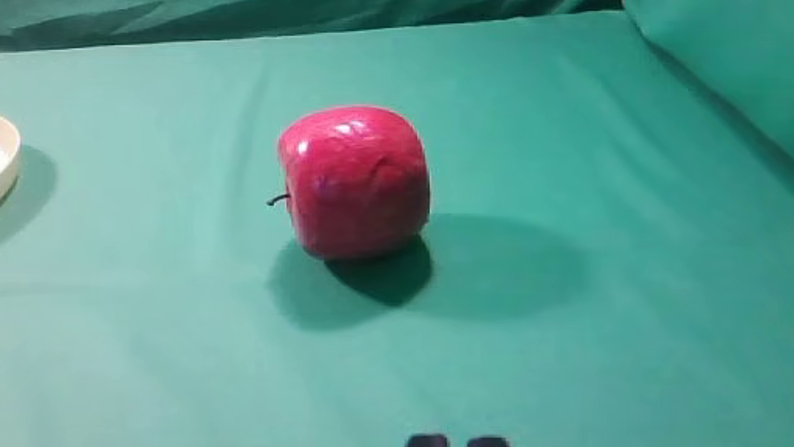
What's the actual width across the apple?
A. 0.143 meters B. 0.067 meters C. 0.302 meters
B
